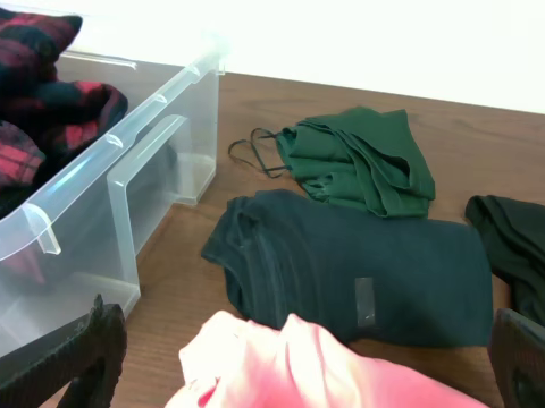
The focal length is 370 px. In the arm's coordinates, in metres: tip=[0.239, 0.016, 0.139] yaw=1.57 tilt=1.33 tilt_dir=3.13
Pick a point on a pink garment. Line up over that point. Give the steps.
Pink garment: pixel (253, 366)
Spot straight below the gripper: below the picture
Gap right in the picture ≈ -0.022 m
Gap up in the picture ≈ 0.035 m
Picture right, in the arm's axes = (cos(yaw), sin(yaw)) = (cos(1.57), sin(1.57)) = (0.001, 1.000)
Picture up, in the arm's axes = (-sin(yaw), cos(yaw)) = (-1.000, 0.001)
Move = gap right × picture right + gap up × picture up = -0.022 × (0.001, 1.000) + 0.035 × (-1.000, 0.001) = (-0.035, -0.022) m
Goal = tip + move = (0.239, 0.016) + (-0.035, -0.022) = (0.204, -0.006) m
Distance to move = √((-0.035)² + (-0.022)²) = 0.041 m
Lined up before moving (within 0.02 m)? 0.041 ≥ 0.02, so no
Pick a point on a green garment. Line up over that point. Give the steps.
Green garment: pixel (351, 156)
Spot straight below the gripper: below the picture
Gap right in the picture ≈ 0.044 m
Gap up in the picture ≈ 0.246 m
Picture right, in the arm's axes = (cos(yaw), sin(yaw)) = (cos(1.57), sin(1.57)) = (0.001, 1.000)
Picture up, in the arm's axes = (-sin(yaw), cos(yaw)) = (-1.000, 0.001)
Move = gap right × picture right + gap up × picture up = 0.044 × (0.001, 1.000) + 0.246 × (-1.000, 0.001) = (-0.246, 0.044) m
Goal = tip + move = (0.239, 0.016) + (-0.246, 0.044) = (-0.007, 0.060) m
Distance to move = √((-0.246)² + 0.044²) = 0.250 m
Lined up before moving (within 0.02 m)? 0.250 ≥ 0.02, so no
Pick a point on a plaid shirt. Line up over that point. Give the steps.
Plaid shirt: pixel (26, 118)
Spot straight below the gripper: below the picture
Gap right in the picture ≈ -0.209 m
Gap up in the picture ≈ 0.198 m
Picture right, in the arm's axes = (cos(yaw), sin(yaw)) = (cos(1.57), sin(1.57)) = (0.001, 1.000)
Picture up, in the arm's axes = (-sin(yaw), cos(yaw)) = (-1.000, 0.001)
Move = gap right × picture right + gap up × picture up = -0.209 × (0.001, 1.000) + 0.198 × (-1.000, 0.001) = (-0.198, -0.209) m
Goal = tip + move = (0.239, 0.016) + (-0.198, -0.209) = (0.041, -0.193) m
Distance to move = √((-0.198)² + (-0.209)²) = 0.288 m
Lined up before moving (within 0.02 m)? 0.288 ≥ 0.02, so no
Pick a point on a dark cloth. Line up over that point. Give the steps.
Dark cloth: pixel (379, 278)
Spot straight below the gripper: below the picture
Gap right in the picture ≈ 0.056 m
Gap up in the picture ≈ 0.118 m
Picture right, in the arm's axes = (cos(yaw), sin(yaw)) = (cos(1.57), sin(1.57)) = (0.001, 1.000)
Picture up, in the arm's axes = (-sin(yaw), cos(yaw)) = (-1.000, 0.001)
Move = gap right × picture right + gap up × picture up = 0.056 × (0.001, 1.000) + 0.118 × (-1.000, 0.001) = (-0.118, 0.056) m
Goal = tip + move = (0.239, 0.016) + (-0.118, 0.056) = (0.121, 0.072) m
Distance to move = √((-0.118)² + 0.056²) = 0.131 m
Lined up before moving (within 0.02 m)? 0.131 ≥ 0.02, so no
